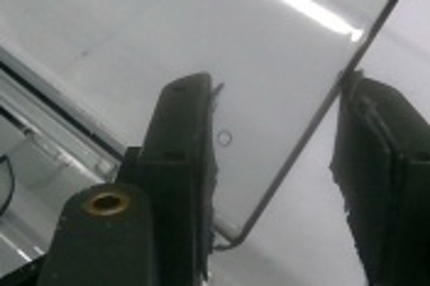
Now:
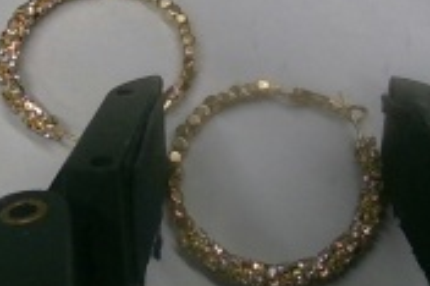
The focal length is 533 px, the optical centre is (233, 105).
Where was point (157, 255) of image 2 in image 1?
on the gripper
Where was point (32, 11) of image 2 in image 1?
out of view
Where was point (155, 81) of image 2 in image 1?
on the gripper
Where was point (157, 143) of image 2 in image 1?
on the gripper
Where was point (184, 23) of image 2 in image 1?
out of view
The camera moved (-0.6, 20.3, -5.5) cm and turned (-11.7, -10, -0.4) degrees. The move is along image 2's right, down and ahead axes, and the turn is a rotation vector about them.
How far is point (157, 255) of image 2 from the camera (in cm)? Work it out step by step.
Same point in image 1: it moves with the camera, so can't triangulate
Depth by eye ≈ 10.2 cm
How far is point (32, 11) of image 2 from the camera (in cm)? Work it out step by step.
Same point in image 1: out of view, so can't triangulate
Depth by eye ≈ 12.6 cm
